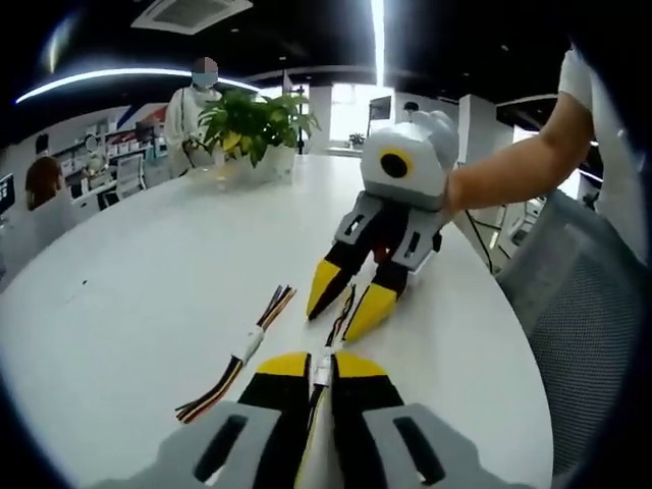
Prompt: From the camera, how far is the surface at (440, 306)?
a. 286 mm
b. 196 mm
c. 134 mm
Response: b

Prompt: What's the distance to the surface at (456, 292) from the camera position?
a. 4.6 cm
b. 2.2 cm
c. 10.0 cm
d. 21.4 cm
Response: d

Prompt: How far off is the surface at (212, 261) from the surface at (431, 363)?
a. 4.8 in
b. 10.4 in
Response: b

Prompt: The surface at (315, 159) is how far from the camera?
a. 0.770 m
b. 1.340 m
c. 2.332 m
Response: b

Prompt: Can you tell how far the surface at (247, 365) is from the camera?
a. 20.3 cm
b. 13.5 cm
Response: b

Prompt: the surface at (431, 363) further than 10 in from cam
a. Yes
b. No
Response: b

